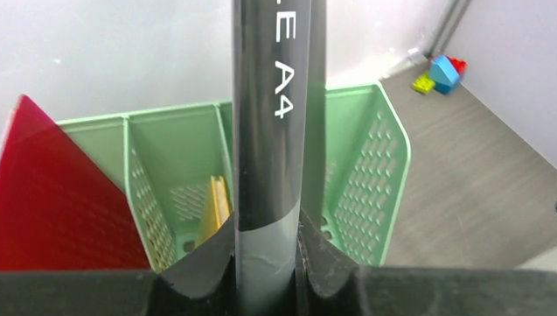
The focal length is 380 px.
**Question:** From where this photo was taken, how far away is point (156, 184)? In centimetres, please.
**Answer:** 41.4

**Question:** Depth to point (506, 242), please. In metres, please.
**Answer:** 0.592

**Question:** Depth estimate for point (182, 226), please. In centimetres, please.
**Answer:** 52.4

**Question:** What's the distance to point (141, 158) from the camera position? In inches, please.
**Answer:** 14.5

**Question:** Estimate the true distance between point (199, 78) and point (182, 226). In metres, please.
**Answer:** 0.216

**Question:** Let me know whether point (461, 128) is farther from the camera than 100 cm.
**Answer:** Nope

